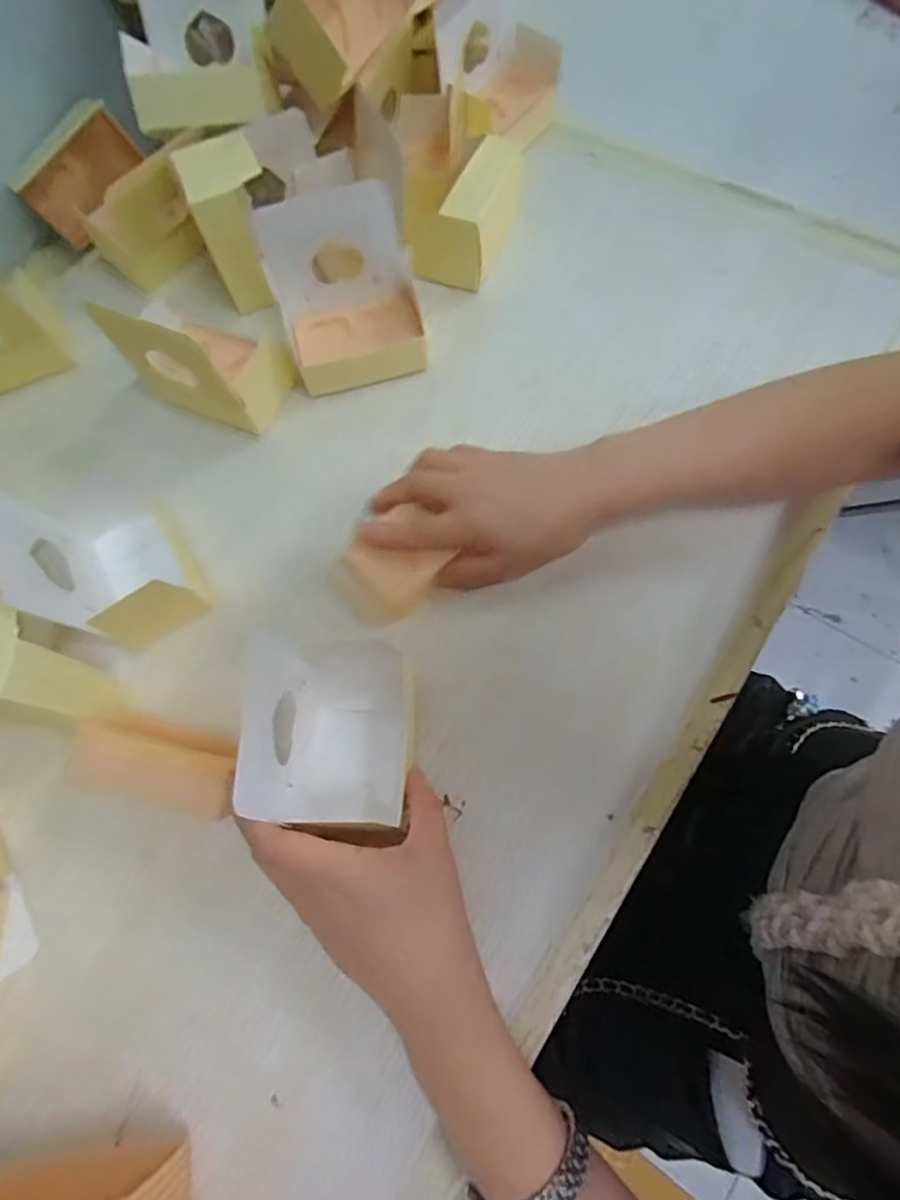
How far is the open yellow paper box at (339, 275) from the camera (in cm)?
42.5
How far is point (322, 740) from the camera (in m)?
0.306
